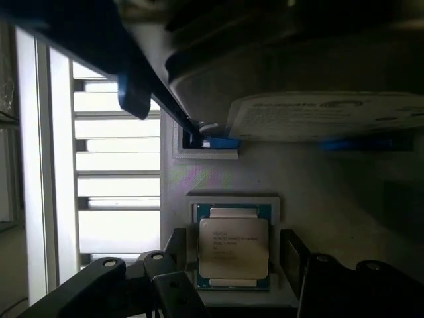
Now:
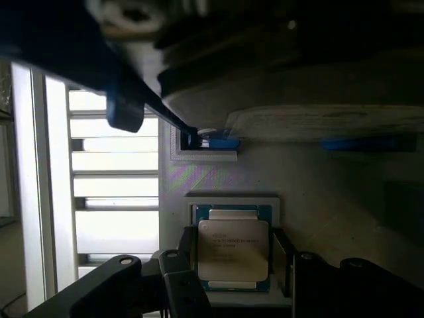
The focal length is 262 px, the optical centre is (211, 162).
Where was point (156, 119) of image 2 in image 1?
[158, 120]
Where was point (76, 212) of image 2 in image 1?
[79, 213]
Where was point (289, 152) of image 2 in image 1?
[288, 152]
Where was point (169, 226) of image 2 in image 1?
[170, 226]
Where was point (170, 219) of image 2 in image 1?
[172, 219]
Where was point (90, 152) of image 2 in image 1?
[94, 153]
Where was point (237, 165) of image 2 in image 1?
[238, 165]
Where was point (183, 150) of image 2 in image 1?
[185, 148]
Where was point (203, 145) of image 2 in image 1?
[204, 145]
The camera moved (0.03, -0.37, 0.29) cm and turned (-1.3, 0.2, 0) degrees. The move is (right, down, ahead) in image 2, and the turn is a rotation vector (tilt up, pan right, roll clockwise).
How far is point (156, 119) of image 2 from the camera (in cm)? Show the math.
Match in image 1: (158, 120)
Lens distortion: small
With the camera's turn undone = (158, 120) rotated by (1.3, -0.2, 0) degrees = (157, 114)
Disparity in y = 114 - 119 = -5 px, too small to triangulate
Depth by eye ≈ 17.1 cm
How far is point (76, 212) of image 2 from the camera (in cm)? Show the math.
Match in image 1: (79, 213)
Lens distortion: small
With the camera's turn undone = (79, 213) rotated by (1.3, -0.2, 0) degrees = (78, 207)
Disparity in y = 207 - 212 = -5 px, too small to triangulate
Depth by eye ≈ 17.8 cm
